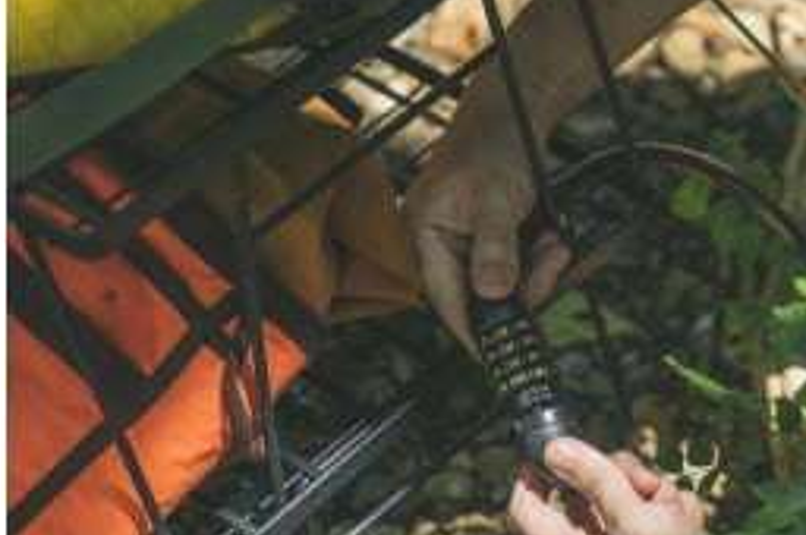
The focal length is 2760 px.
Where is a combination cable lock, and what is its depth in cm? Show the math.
Pixel: (524, 376)
Endpoints: (492, 300), (565, 489)
Size in the image = √((565 - 492)² + (489 - 300)²) = 203 px
Physical size ≈ 9.9 cm
Distance from the camera = focal length · physical size / size in the image = 2760 · 9.9 / 203 = 134.6 cm
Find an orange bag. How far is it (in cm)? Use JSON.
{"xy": [127, 385], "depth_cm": 126.2}
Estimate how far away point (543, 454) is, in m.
1.338
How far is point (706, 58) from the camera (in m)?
1.801
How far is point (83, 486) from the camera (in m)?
1.260
